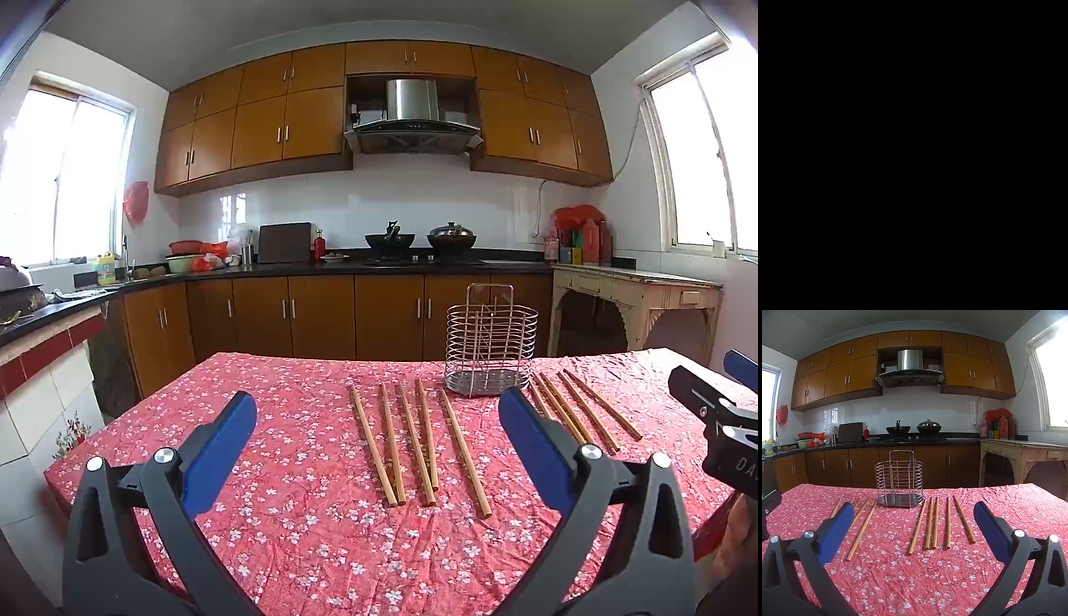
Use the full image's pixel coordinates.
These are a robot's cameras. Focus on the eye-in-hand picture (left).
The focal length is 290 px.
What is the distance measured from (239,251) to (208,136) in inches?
37.43

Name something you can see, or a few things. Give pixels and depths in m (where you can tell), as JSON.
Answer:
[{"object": "steel range hood", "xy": [413, 119], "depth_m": 1.602}, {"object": "black countertop", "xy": [284, 270], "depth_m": 1.581}, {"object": "window", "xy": [62, 180]}]

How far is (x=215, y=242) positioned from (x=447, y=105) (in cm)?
219.9

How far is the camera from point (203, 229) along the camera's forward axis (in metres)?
2.128

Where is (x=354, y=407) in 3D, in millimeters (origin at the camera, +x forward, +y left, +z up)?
(409, 35, -144)

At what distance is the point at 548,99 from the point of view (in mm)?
1442

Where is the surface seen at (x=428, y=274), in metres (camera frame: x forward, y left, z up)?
(1.539, -0.266, 0.178)

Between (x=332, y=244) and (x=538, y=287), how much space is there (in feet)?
4.691

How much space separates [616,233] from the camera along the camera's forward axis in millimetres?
1607

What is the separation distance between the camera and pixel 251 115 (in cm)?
158.4

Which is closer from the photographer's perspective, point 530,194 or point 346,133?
point 346,133

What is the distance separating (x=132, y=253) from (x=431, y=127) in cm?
225.6

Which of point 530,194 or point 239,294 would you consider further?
point 530,194

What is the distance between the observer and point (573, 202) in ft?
6.291

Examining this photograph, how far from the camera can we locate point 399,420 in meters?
0.373

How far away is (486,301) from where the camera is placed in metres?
1.547

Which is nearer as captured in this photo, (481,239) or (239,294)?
(239,294)

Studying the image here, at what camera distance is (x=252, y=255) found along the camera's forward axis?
6.795 feet
